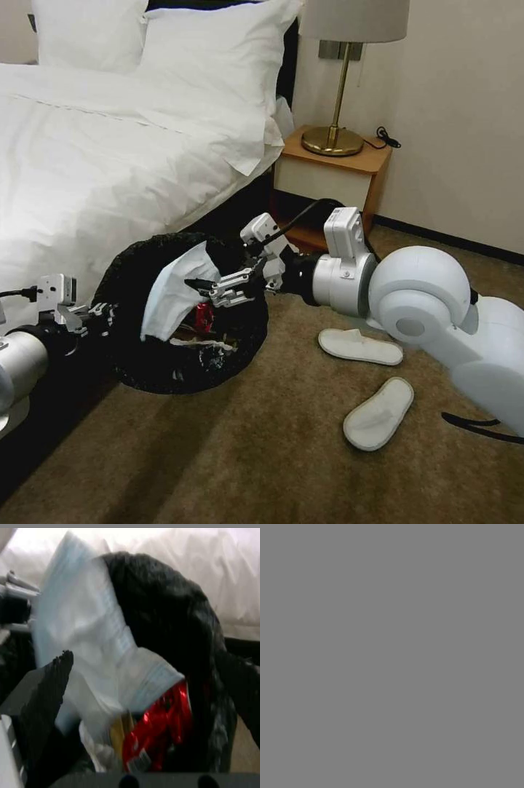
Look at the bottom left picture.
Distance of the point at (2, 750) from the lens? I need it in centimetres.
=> 6.2 centimetres
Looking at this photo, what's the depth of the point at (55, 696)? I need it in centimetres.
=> 10.0 centimetres
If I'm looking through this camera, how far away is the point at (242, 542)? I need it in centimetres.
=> 44.1 centimetres
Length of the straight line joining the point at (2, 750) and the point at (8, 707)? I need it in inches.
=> 0.7 inches
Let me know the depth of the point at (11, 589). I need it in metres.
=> 0.195 metres
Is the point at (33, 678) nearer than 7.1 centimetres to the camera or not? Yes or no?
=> no
